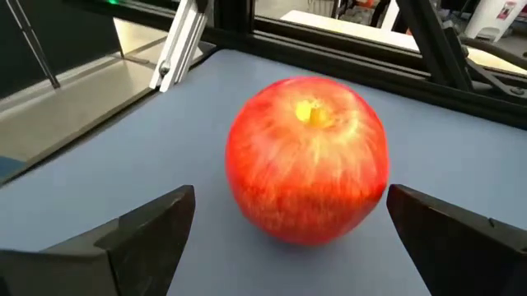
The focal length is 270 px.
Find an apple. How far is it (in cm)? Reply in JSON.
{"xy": [305, 156], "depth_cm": 9.1}
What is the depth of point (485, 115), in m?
0.213
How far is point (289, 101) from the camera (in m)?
0.105
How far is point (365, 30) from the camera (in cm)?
30.1
